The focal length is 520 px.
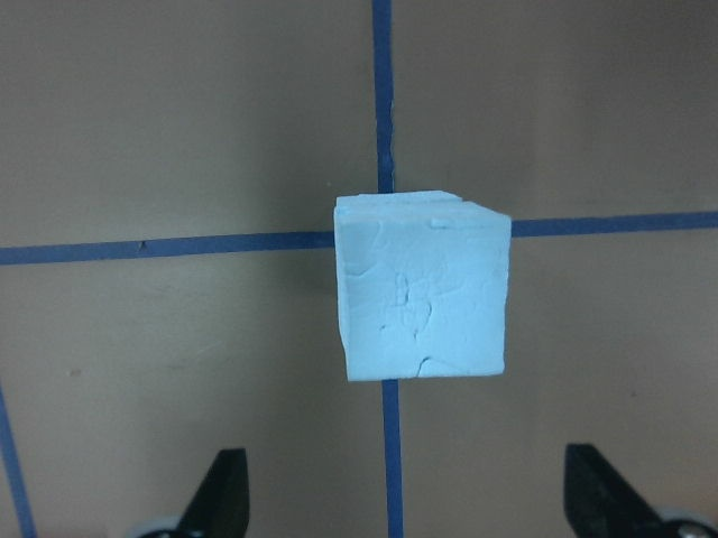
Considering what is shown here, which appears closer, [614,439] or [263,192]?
[263,192]

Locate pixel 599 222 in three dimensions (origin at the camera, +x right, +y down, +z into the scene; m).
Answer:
(0.137, -0.028, 0.300)

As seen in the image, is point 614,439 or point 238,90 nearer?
point 238,90

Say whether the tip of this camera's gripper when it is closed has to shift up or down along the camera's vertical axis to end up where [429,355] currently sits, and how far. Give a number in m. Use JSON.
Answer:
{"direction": "up", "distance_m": 0.026}

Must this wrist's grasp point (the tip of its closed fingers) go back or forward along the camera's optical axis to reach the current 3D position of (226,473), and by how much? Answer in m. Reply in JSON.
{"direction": "back", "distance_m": 0.031}

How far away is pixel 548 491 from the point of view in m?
0.34

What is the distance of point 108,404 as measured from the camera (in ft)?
1.03

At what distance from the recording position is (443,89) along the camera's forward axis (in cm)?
28.0

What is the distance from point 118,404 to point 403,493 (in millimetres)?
188

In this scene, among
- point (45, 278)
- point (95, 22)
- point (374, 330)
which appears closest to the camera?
point (374, 330)

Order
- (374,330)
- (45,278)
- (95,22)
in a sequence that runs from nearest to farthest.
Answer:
(374,330) < (95,22) < (45,278)

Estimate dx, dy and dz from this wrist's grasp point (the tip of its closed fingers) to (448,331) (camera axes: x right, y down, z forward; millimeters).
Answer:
(19, -36, 29)

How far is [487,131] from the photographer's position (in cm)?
28.6

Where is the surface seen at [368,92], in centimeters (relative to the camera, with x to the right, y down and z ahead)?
(0.4, -9.6, 27.9)

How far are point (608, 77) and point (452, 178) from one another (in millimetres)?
99

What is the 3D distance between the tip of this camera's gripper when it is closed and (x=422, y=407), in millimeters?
168

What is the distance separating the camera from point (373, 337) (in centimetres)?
18.7

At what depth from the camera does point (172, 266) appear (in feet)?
0.97

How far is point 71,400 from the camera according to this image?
31.4cm

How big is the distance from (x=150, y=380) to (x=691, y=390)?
336 millimetres

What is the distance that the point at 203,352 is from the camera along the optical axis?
31.0cm

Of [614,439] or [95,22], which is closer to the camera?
[95,22]

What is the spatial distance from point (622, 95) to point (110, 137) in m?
0.28

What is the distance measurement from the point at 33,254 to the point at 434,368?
0.24 m

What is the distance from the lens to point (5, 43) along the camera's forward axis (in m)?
0.27

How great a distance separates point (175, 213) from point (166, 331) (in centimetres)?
7.0

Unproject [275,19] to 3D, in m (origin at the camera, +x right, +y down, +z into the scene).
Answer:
(-0.045, -0.130, 0.268)
